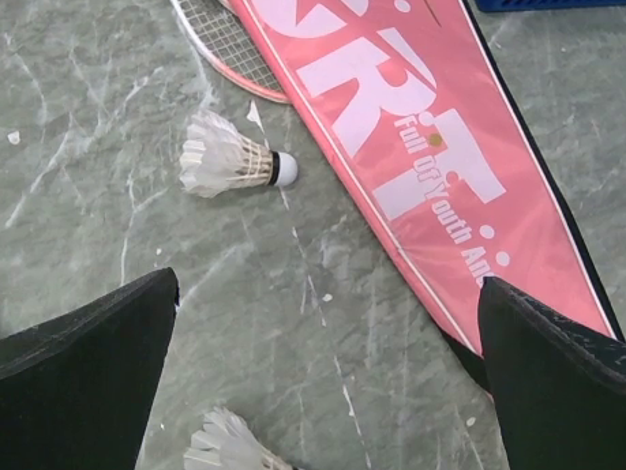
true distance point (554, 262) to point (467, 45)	20.8 cm.
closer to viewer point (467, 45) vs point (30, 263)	Point (30, 263).
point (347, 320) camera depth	40.4 cm.
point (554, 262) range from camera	40.9 cm.
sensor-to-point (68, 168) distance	40.1 cm.
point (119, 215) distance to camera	39.7 cm.
